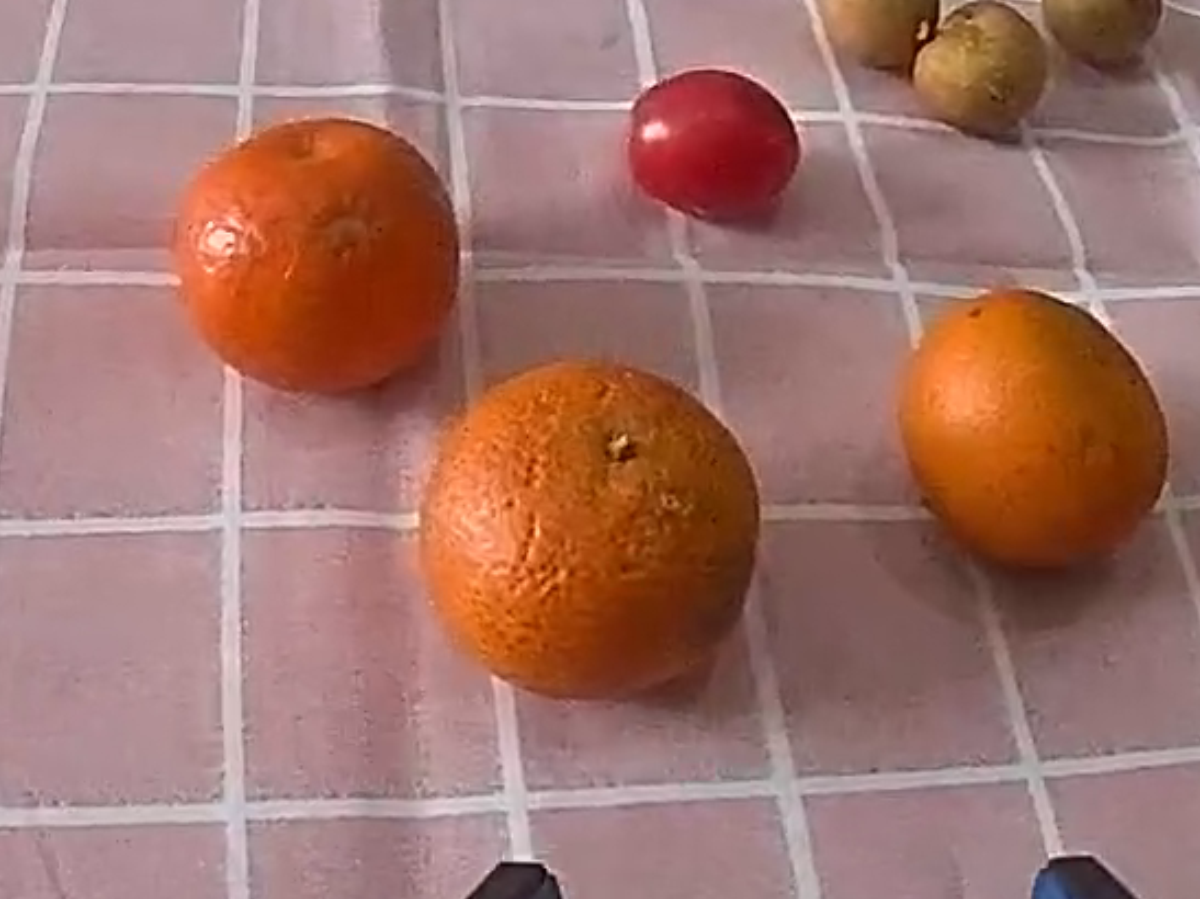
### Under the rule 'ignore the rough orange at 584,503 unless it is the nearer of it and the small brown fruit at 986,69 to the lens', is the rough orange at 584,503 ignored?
no

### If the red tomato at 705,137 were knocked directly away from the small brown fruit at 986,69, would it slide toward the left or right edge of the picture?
left

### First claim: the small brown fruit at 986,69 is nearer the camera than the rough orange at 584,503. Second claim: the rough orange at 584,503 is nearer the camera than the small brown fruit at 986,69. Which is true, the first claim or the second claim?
the second claim

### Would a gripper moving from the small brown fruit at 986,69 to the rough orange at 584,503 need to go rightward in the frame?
no

